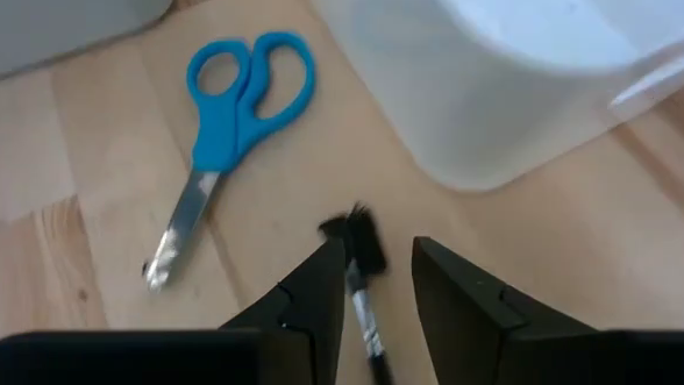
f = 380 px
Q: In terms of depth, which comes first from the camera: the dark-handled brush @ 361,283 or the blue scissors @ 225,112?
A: the dark-handled brush
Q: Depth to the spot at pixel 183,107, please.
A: 0.172 meters
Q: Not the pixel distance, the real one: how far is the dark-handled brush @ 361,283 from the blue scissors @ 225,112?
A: 0.092 meters
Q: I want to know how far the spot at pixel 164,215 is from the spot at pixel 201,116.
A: 0.044 meters
